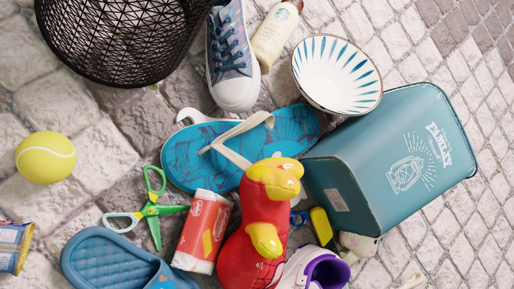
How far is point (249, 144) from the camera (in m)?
0.56
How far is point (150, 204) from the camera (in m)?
0.51
